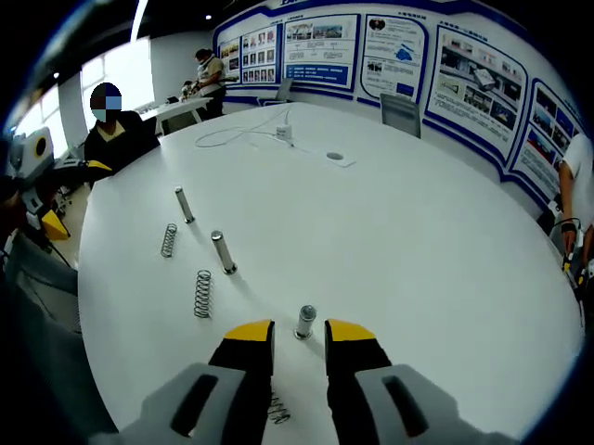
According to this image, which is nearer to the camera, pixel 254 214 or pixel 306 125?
pixel 254 214

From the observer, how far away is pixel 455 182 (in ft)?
1.400

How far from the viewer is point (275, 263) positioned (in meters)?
0.220

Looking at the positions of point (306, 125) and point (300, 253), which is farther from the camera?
point (306, 125)

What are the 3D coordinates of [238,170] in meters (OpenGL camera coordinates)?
(-0.126, 0.122, -0.374)

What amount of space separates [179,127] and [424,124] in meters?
3.351

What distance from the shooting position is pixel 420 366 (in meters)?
0.131

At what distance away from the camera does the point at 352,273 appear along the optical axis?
0.704 feet

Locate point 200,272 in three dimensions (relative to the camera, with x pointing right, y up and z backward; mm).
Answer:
(-118, -50, -204)

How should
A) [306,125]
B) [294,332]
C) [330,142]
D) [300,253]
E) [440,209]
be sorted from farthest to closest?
[306,125] > [330,142] > [440,209] > [300,253] > [294,332]

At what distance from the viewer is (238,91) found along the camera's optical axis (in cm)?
313.1

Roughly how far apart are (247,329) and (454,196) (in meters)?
0.507

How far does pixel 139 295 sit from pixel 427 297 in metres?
0.351

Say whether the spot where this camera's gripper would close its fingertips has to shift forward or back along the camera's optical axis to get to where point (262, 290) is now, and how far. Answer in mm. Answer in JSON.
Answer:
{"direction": "forward", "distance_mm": 69}

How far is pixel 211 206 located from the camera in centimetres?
28.9

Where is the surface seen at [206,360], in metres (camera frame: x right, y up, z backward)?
(-0.087, -0.121, -0.135)

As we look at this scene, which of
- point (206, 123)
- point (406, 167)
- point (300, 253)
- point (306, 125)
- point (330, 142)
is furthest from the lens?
point (206, 123)

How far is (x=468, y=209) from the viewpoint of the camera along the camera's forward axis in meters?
0.330

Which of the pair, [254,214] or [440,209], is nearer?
[254,214]

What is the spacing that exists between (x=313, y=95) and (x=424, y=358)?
2821mm

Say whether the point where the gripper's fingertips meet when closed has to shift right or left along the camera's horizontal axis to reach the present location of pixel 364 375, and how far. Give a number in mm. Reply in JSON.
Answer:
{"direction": "right", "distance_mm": 17}

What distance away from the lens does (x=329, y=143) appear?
1.655 ft

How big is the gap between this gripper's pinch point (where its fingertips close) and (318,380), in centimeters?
7.1

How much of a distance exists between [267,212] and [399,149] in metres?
0.507

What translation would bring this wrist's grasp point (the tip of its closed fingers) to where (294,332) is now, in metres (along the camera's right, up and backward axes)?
(-0.010, -0.034, -0.039)

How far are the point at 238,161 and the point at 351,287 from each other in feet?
1.155

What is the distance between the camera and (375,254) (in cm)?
23.5
